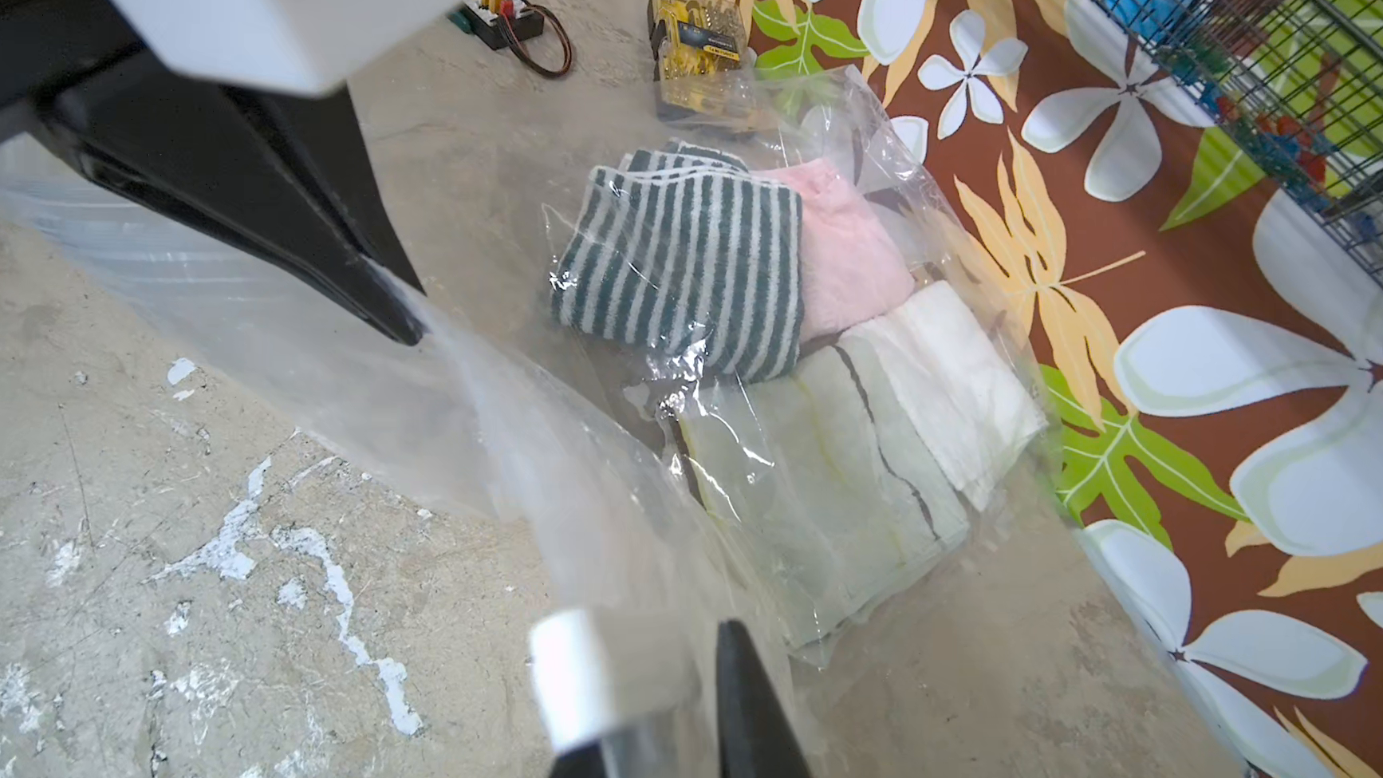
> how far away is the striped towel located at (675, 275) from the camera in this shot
400 millimeters
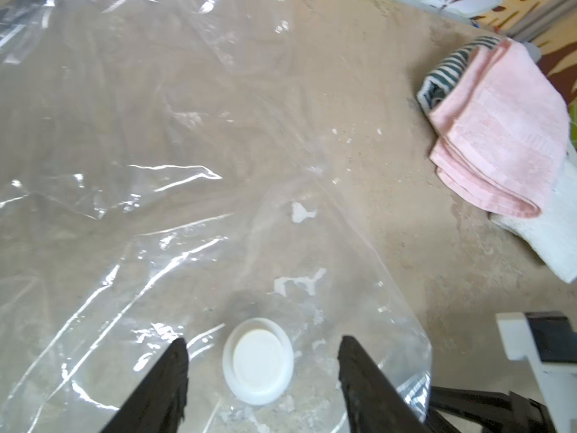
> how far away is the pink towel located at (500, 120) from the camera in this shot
373 millimeters
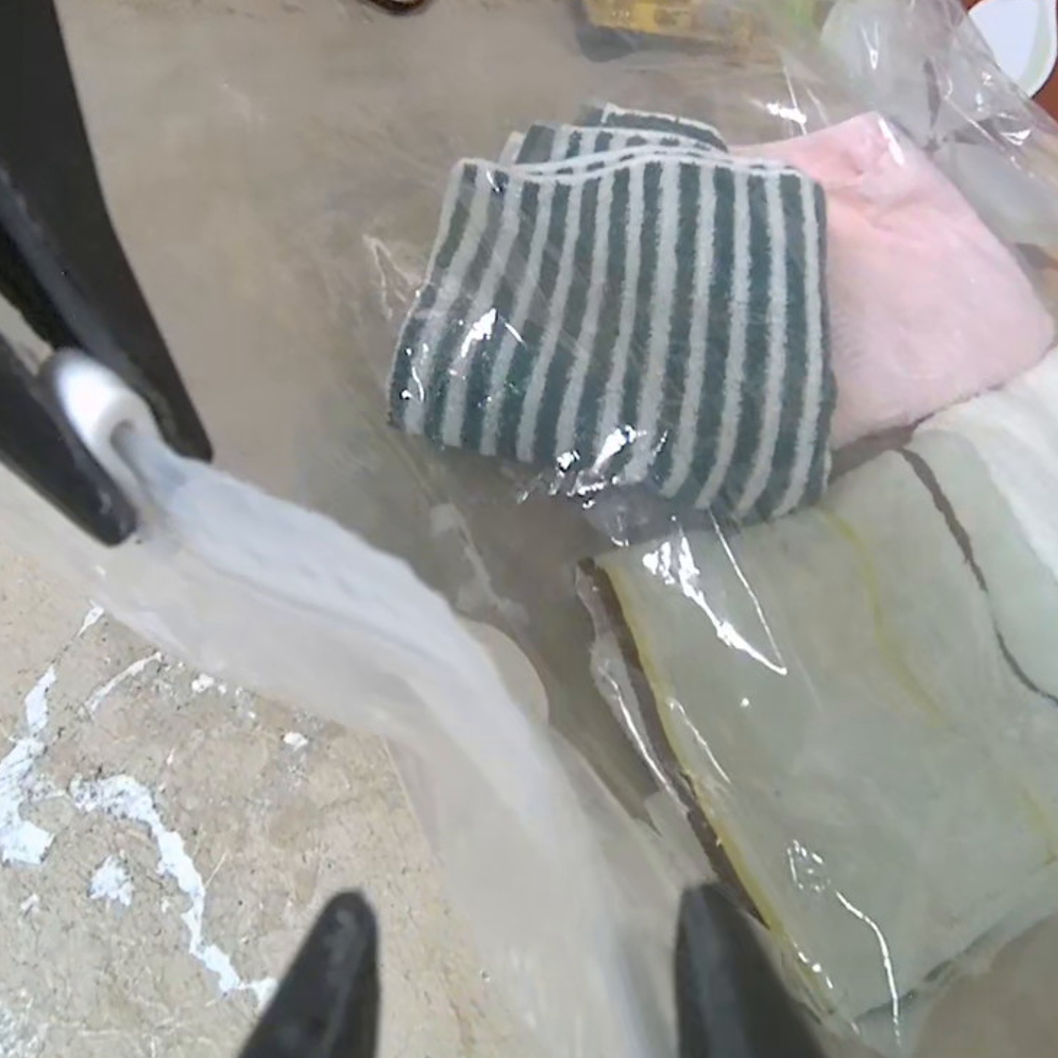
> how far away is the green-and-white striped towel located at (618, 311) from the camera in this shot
427 millimeters
